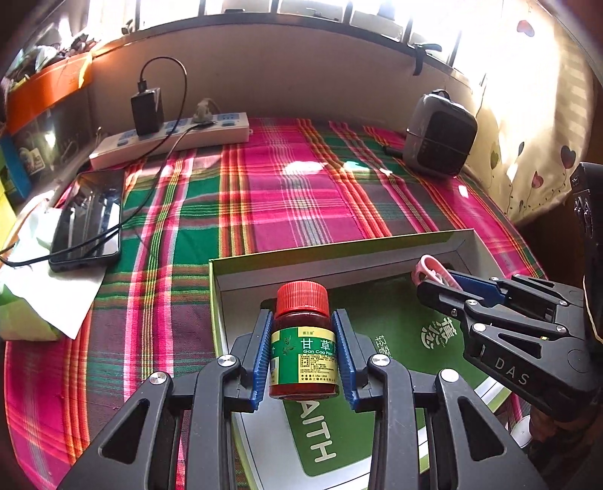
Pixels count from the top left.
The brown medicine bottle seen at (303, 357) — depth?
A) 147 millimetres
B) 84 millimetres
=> B)
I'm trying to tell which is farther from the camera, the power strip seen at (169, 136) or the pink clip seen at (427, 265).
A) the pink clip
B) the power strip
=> B)
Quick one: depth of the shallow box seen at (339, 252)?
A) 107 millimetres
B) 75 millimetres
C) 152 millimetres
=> C)
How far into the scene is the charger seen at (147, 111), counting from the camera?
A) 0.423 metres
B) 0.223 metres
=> B)
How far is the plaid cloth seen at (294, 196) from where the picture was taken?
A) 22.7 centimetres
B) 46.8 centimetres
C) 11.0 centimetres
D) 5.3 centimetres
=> A)
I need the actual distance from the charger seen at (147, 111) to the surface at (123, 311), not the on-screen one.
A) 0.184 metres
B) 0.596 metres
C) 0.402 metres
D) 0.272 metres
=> D)
